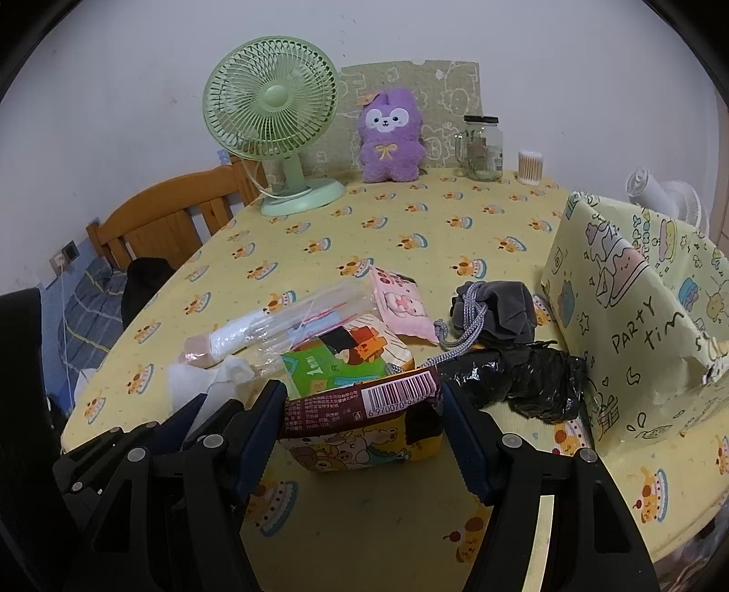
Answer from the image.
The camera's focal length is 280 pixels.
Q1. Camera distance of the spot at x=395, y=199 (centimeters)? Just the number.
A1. 44.5

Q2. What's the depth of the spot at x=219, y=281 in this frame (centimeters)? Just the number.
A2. 31.9

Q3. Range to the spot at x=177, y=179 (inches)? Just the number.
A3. 24.8

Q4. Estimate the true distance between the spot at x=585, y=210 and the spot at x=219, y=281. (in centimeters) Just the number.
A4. 37.5

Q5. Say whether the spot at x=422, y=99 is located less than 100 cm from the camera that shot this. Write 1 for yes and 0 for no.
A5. 1

